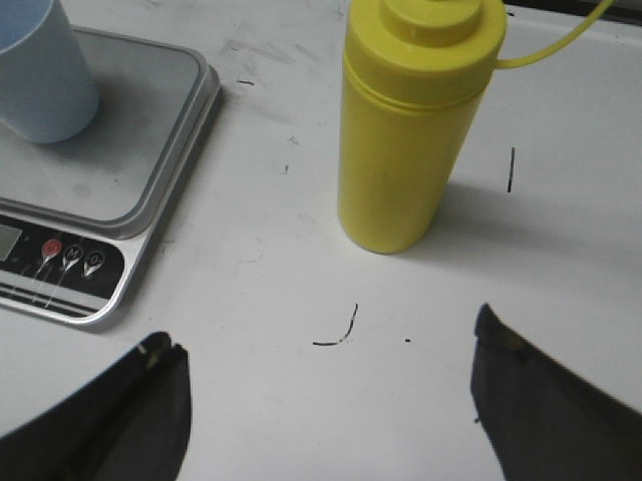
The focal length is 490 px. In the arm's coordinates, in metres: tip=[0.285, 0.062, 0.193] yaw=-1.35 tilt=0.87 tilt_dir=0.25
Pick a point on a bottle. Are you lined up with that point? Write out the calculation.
Bottle: at (419, 57)
Spot straight below the gripper: (341, 446)
Gap right in the picture ≈ 0.035 m
Gap up in the picture ≈ 0.113 m
Picture right, in the arm's axes = (cos(yaw), sin(yaw)) = (cos(-1.35), sin(-1.35)) = (0.219, -0.976)
Picture up, in the arm's axes = (-sin(yaw), cos(yaw)) = (0.976, 0.219)
Move = gap right × picture right + gap up × picture up = 0.035 × (0.219, -0.976) + 0.113 × (0.976, 0.219) = (0.118, -0.009) m
New position = tip + move = (0.285, 0.062) + (0.118, -0.009) = (0.403, 0.053) m
Length of the move = √(0.118² + (-0.009)²) = 0.118 m
Lined up (within 0.02 m)? 0.118 ≥ 0.02, so no
